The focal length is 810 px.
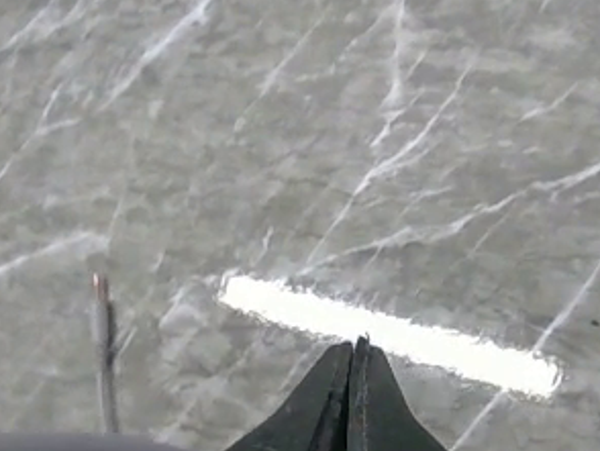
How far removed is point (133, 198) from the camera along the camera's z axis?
1.362 ft

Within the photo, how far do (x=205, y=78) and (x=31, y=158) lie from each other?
111mm

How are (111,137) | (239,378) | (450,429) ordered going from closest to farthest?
(450,429) → (239,378) → (111,137)

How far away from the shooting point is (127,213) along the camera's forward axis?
0.41m

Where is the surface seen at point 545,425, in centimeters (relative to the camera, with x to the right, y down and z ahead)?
(9.3, 7.6, 29.3)

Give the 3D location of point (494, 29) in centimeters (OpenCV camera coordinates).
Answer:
(8.7, -8.7, 35.6)

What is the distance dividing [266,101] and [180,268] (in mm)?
91

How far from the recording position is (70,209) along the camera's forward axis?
43.1cm

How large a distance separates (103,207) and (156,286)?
0.192 ft

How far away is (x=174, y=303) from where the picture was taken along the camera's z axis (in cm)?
38.4

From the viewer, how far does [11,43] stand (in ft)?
1.61

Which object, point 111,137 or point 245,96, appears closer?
point 245,96

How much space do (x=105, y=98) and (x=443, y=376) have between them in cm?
24.3

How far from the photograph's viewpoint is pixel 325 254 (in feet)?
1.17

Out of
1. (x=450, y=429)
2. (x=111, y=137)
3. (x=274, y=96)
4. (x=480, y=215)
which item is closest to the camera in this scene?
(x=450, y=429)

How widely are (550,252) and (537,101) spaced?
6.7cm

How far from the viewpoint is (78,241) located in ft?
1.38

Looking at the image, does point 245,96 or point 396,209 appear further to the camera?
point 245,96

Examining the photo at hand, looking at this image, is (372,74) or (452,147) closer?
(452,147)

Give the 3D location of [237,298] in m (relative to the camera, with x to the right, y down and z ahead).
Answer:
(-0.028, 0.034, 0.370)

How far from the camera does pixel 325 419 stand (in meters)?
0.10

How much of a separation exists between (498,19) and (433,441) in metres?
0.30

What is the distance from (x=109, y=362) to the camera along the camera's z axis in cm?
39.0
